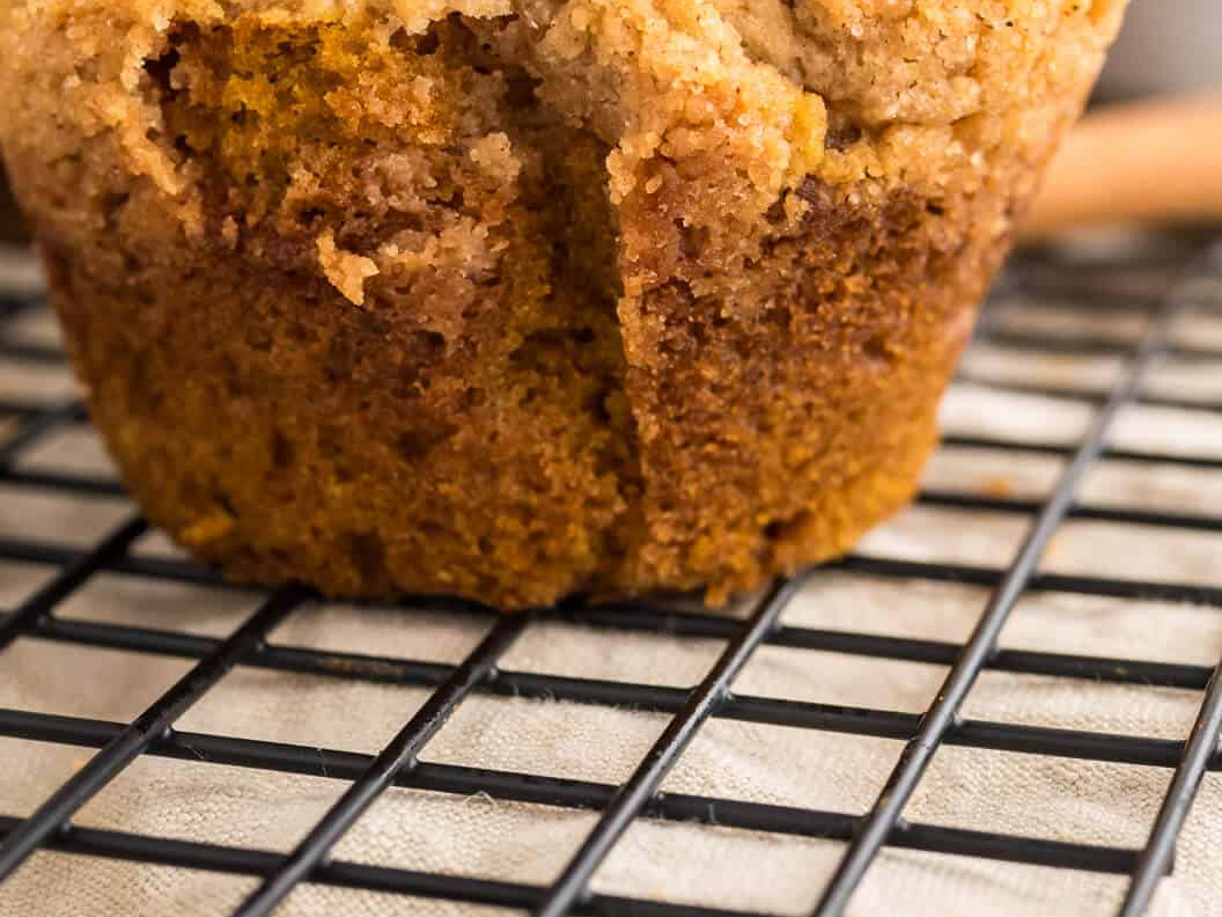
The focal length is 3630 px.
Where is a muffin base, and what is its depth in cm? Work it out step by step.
Location: (537, 396)
Edges: (104, 430), (946, 372)
Apparent span = √((946 − 104)² + (430 − 372)²) = 844 px
True span ≈ 5.8 cm
Depth = focal length × true span ÷ apparent span = 3630 × 5.8 ÷ 844 = 24.9 cm
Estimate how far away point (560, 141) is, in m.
0.24
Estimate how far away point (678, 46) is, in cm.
22.9
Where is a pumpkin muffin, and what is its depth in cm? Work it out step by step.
Location: (534, 125)
Edges: (17, 184), (1099, 59)
Apparent span = √((1099 − 17)² + (184 − 59)²) = 1089 px
True span ≈ 7.2 cm
Depth = focal length × true span ÷ apparent span = 3630 × 7.2 ÷ 1089 = 24.0 cm
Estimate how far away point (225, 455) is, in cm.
25.2
